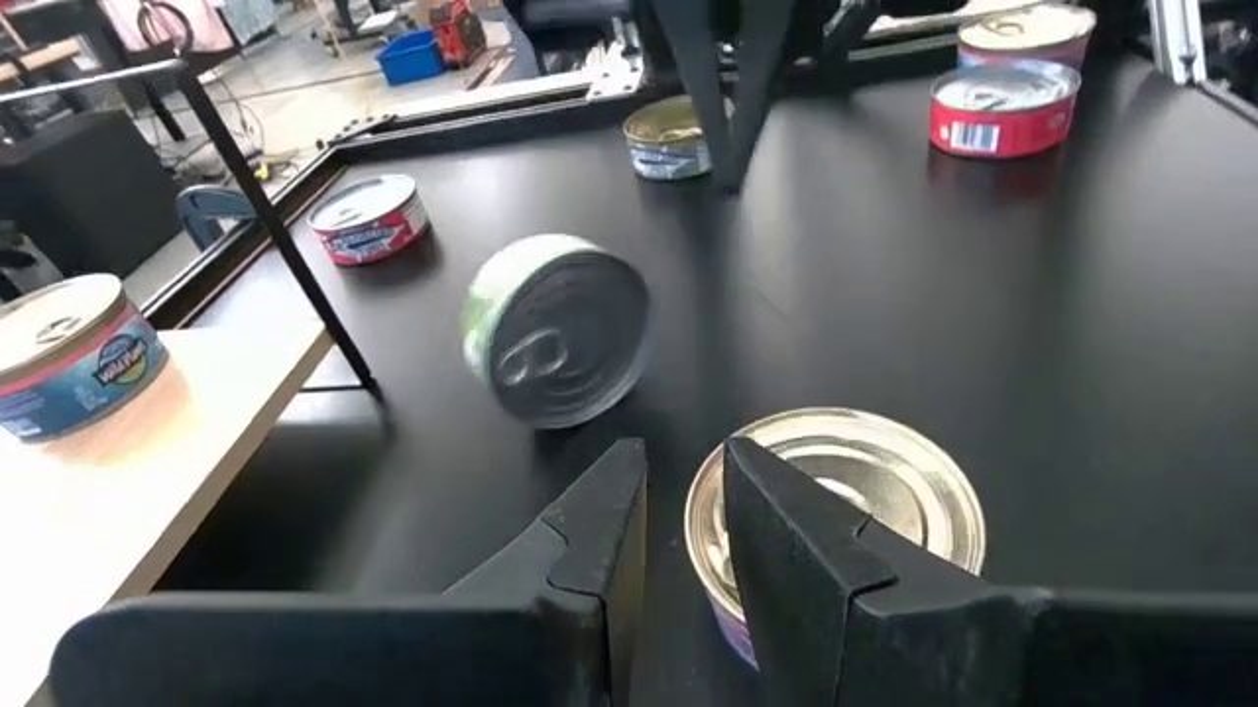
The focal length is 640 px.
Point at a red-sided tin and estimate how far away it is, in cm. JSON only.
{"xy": [368, 222], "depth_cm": 46.9}
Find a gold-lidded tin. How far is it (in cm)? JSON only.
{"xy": [671, 156], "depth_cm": 47.1}
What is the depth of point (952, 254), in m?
0.345
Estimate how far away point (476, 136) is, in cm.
64.6
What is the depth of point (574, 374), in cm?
28.9
